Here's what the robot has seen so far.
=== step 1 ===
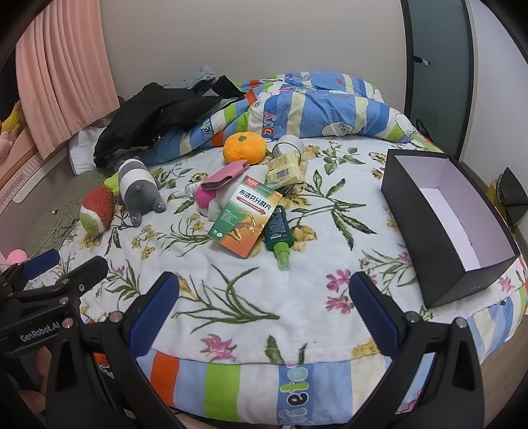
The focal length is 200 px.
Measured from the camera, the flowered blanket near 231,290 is 32.0 centimetres away.
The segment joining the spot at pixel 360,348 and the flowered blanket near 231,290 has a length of 22.4 centimetres.
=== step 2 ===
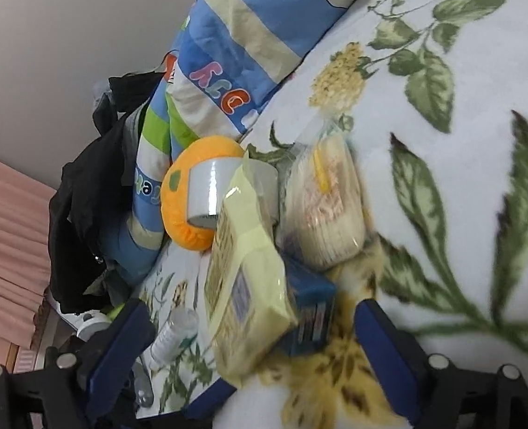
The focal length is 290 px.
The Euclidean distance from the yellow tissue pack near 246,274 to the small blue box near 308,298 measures 3.9 centimetres.
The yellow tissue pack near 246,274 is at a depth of 12.9 centimetres.
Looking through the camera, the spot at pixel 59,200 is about 55.1 centimetres away.
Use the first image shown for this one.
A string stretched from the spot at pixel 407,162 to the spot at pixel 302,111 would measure 41.8 centimetres.
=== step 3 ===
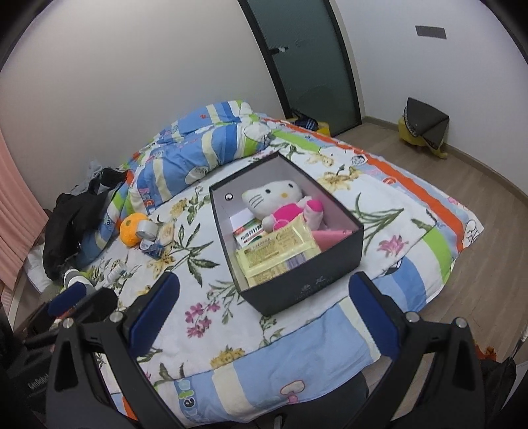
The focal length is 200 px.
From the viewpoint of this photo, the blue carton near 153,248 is 56.3 centimetres away.
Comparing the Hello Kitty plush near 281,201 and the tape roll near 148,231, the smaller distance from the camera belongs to the Hello Kitty plush.
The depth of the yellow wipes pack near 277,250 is 34.0 centimetres.
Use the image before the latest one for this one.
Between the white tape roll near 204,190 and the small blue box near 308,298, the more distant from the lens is the white tape roll.
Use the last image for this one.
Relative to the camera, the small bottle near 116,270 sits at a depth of 56.2 centimetres.
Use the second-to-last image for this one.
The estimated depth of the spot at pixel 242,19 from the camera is 30.2 centimetres.
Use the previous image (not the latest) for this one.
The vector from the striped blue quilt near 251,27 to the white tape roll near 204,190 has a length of 23.8 centimetres.
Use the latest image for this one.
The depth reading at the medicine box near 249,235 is 46.2 centimetres.
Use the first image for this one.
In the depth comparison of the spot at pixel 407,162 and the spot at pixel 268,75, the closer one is the spot at pixel 407,162.
